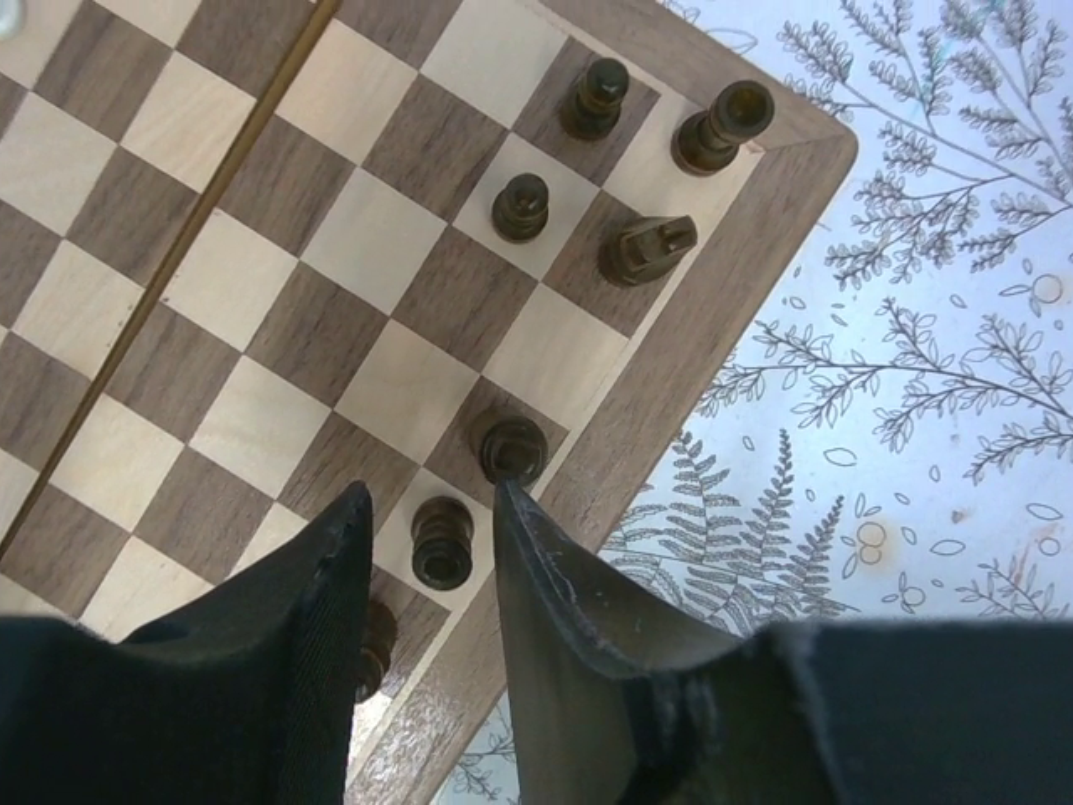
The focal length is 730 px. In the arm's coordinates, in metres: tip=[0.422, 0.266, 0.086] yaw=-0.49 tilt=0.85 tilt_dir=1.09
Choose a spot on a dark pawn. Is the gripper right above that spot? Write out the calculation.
Dark pawn: pixel (522, 202)
Going straight down, the gripper lands at: (441, 471)
Gap right in the picture ≈ 0.021 m
Gap up in the picture ≈ 0.069 m
Picture right, in the arm's axes = (cos(yaw), sin(yaw)) = (cos(-0.49), sin(-0.49)) = (0.882, -0.471)
Picture up, in the arm's axes = (-sin(yaw), cos(yaw)) = (0.471, 0.882)
Move = gap right × picture right + gap up × picture up = 0.021 × (0.882, -0.471) + 0.069 × (0.471, 0.882) = (0.051, 0.051) m
New position = tip + move = (0.422, 0.266) + (0.051, 0.051) = (0.473, 0.317) m
Length of the move = √(0.051² + 0.051²) = 0.072 m
Lined up (within 0.02 m)? 0.072 ≥ 0.02, so no
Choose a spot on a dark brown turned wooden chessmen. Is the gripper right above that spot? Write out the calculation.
Dark brown turned wooden chessmen: pixel (715, 129)
Going straight down, the gripper lands at: (441, 471)
Gap right in the picture ≈ 0.068 m
Gap up in the picture ≈ 0.086 m
Picture right, in the arm's axes = (cos(yaw), sin(yaw)) = (cos(-0.49), sin(-0.49)) = (0.882, -0.471)
Picture up, in the arm's axes = (-sin(yaw), cos(yaw)) = (0.471, 0.882)
Move = gap right × picture right + gap up × picture up = 0.068 × (0.882, -0.471) + 0.086 × (0.471, 0.882) = (0.100, 0.044) m
New position = tip + move = (0.422, 0.266) + (0.100, 0.044) = (0.522, 0.310) m
Length of the move = √(0.100² + 0.044²) = 0.109 m
Lined up (within 0.02 m)? 0.109 ≥ 0.02, so no
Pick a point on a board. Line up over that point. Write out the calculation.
Board: pixel (131, 435)
Going straight down, the gripper lands at: (441, 471)
Gap right in the picture ≈ -0.089 m
Gap up in the picture ≈ 0.012 m
Picture right, in the arm's axes = (cos(yaw), sin(yaw)) = (cos(-0.49), sin(-0.49)) = (0.882, -0.471)
Picture up, in the arm's axes = (-sin(yaw), cos(yaw)) = (0.471, 0.882)
Move = gap right × picture right + gap up × picture up = -0.089 × (0.882, -0.471) + 0.012 × (0.471, 0.882) = (-0.073, 0.053) m
New position = tip + move = (0.422, 0.266) + (-0.073, 0.053) = (0.349, 0.319) m
Length of the move = √((-0.073)² + 0.053²) = 0.090 m
Already lined up (within 0.02 m)? 0.090 ≥ 0.02, so no
